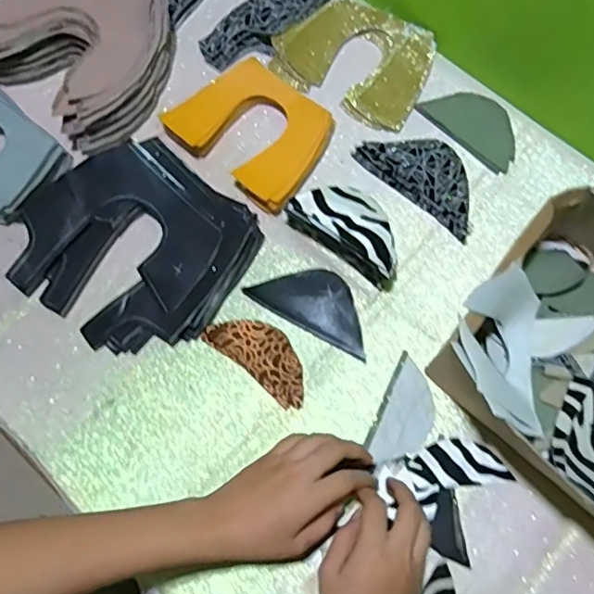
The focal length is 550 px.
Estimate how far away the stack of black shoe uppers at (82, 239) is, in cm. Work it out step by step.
Edge pixels: (41, 188), (214, 319)
True size ≈ 21.2 cm
Size in the image = √((214 - 41)² + (319 - 188)²) = 217 px
Distance = focal length × true size / size in the image = 550 × 21.2 / 217 = 53.7 cm
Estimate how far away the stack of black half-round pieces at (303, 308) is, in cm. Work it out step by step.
Edge pixels: (242, 289), (365, 359)
True size ≈ 13.9 cm
Size in the image = √((365 - 242)² + (359 - 289)²) = 142 px
Distance = focal length × true size / size in the image = 550 × 13.9 / 142 = 53.8 cm
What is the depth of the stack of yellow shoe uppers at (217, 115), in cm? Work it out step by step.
Edge pixels: (176, 104), (295, 194)
True size ≈ 15.6 cm
Size in the image = √((295 - 176)² + (194 - 104)²) = 149 px
Distance = focal length × true size / size in the image = 550 × 15.6 / 149 = 57.6 cm
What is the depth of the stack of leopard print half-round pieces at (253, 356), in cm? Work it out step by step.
Edge pixels: (207, 326), (302, 405)
True size ≈ 11.8 cm
Size in the image = √((302 - 207)² + (405 - 326)²) = 124 px
Distance = focal length × true size / size in the image = 550 × 11.8 / 124 = 52.3 cm
